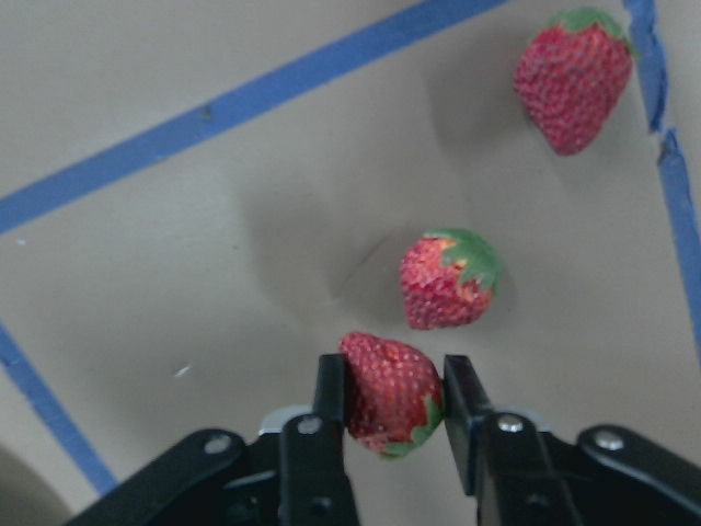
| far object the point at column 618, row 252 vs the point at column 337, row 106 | the point at column 618, row 252 |
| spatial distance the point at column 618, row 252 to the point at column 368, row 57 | 0.111 meters |
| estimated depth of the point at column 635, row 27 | 0.161 meters |
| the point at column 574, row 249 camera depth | 0.181 meters |
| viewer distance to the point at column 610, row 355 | 0.196 meters |
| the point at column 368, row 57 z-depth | 0.155 meters |
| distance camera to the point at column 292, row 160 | 0.162 meters |
